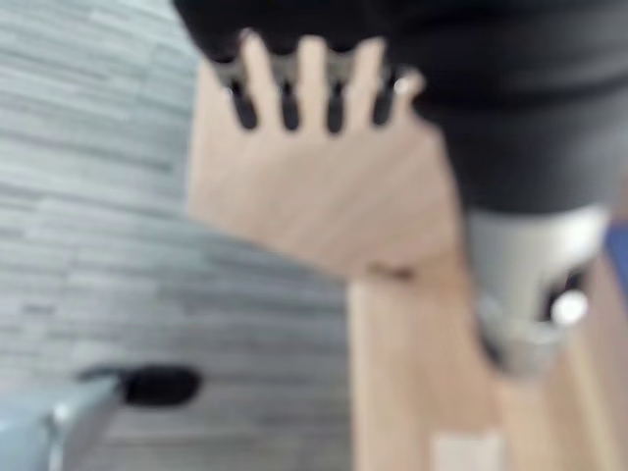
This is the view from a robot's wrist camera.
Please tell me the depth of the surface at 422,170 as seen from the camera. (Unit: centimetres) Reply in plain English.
The depth is 36.6cm.
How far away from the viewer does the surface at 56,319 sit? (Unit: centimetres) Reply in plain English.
45.8cm.
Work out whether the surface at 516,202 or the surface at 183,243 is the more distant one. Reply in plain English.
The surface at 183,243 lies farther out.
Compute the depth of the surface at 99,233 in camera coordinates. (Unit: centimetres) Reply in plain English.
Close to 50.3cm.
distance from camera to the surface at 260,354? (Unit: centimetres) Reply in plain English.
The depth is 58.9cm.
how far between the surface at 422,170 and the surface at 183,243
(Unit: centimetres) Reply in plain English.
About 42.7cm apart.
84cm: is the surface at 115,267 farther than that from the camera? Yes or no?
No.
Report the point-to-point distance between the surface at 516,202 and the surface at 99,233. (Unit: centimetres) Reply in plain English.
Approximately 59.8cm.
